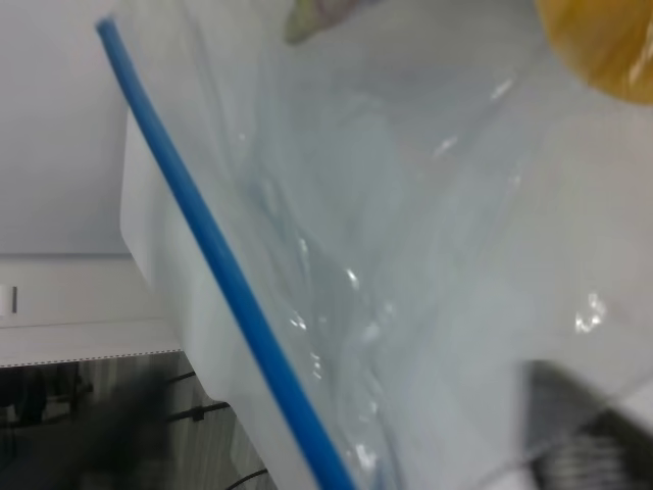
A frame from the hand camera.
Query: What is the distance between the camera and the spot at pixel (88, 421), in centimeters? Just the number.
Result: 9.5
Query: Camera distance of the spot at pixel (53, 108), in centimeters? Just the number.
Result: 72.4
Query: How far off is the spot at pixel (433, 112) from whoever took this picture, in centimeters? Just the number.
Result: 28.5
